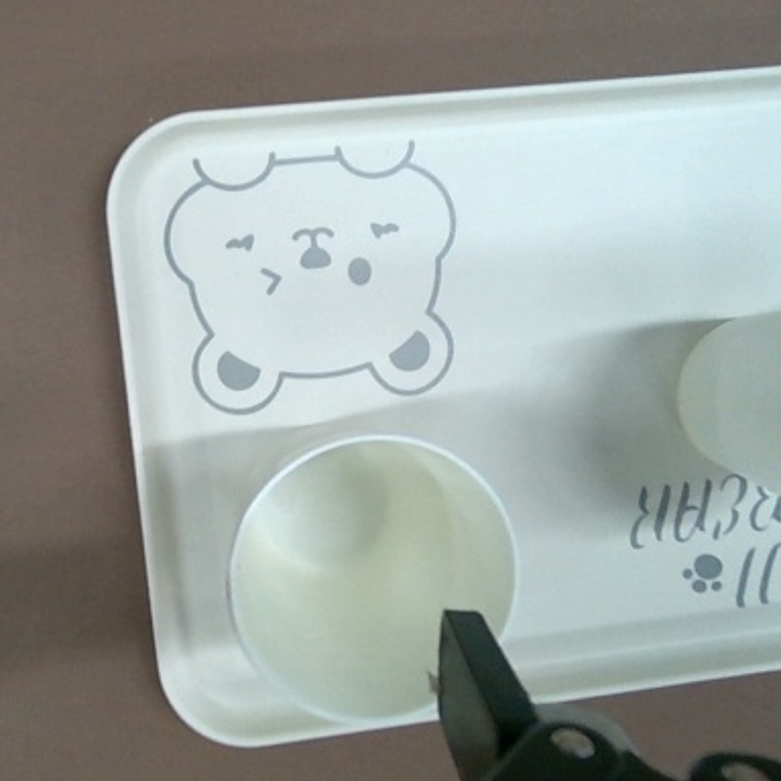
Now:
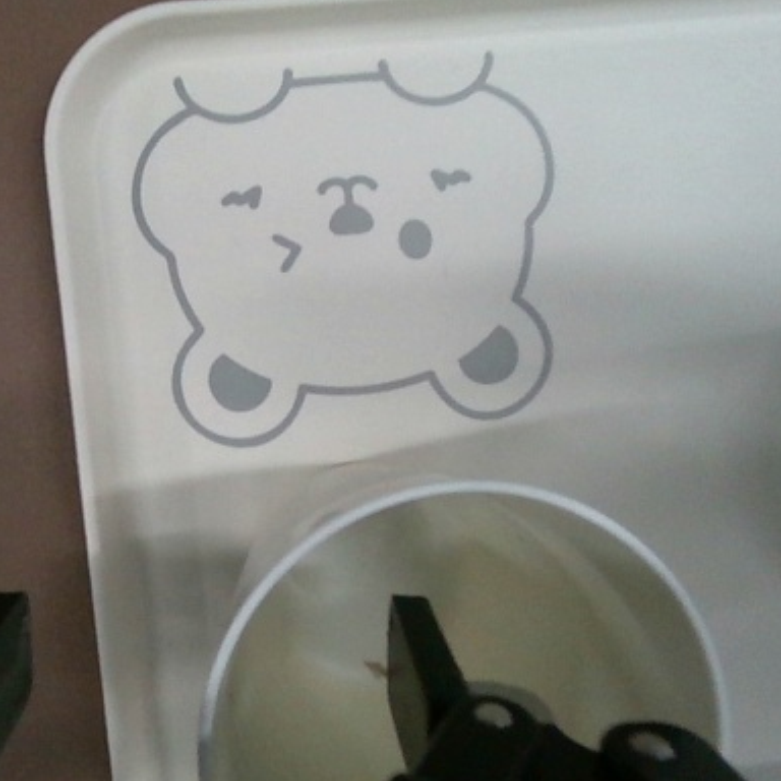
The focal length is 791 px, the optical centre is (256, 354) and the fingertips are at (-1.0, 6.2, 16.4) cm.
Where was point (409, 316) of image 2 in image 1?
[355, 324]
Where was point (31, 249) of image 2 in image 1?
[94, 277]
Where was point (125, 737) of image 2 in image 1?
[162, 610]
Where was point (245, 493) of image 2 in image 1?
[242, 445]
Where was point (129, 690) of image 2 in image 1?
[163, 578]
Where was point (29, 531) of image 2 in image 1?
[94, 472]
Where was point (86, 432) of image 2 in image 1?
[136, 405]
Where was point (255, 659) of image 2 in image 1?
[252, 554]
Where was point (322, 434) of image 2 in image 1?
[295, 405]
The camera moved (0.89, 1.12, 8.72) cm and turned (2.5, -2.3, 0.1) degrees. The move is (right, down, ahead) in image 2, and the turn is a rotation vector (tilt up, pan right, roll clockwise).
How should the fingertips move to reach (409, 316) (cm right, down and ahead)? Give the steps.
Match in image 1: (355, 324)
Lens distortion: small
Corrected for the turn = (355, 324) rotated by (-2.5, 2.3, -0.1) degrees = (387, 358)
Shift in y = 358 - 316 = 42 px
Pixels from centre = 358 - 354 = 4 px
Depth = (focal length * move down - pixels from centre * move ahead) / shift = (791 * 1.12 - 4 * 8.72) / 42 = (885.92 - 34.88) / 42 = 851.04 / 42 = 20.3 cm
Right of the camera = (x - centre x) * depth / focal length = (409 - 256) * 20.3 / 791 = 3.9 cm
Down from the camera = (y - centre y) * depth / focal length = (316 - 354) * 20.3 / 791 = -1.0 cm
From the fingertips = (right, down, depth) - fingertips = (3.9, -1.0, 20.3) - (-1.0, 6.2, 16.4) = (4.9, -7.2, 3.9) cm
Between the fingers? no
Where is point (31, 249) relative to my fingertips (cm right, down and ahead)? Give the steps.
Match in image 1: (94, 277)
Lens distortion: small
Corrected for the turn = (94, 277) rotated by (-2.5, 2.3, -0.1) degrees = (127, 312)
Shift in x = 127 - 31 = 96 px
Pixels from centre = 127 - 256 = -129 px
Depth = (focal length * move right - pixels from centre * move ahead) / shift = (791 * 0.89 - (-129) * 8.72) / 96 = (703.99 - (-1124.88)) / 96 = 1828.87 / 96 = 19.1 cm
Right of the camera = (x - centre x) * depth / focal length = (31 - 256) * 19.1 / 791 = -5.4 cm
Down from the camera = (y - centre y) * depth / focal length = (249 - 354) * 19.1 / 791 = -2.5 cm
From the fingertips = (right, down, depth) - fingertips = (-5.4, -2.5, 19.1) - (-1.0, 6.2, 16.4) = (-4.4, -8.7, 2.7) cm
Between the fingers? no
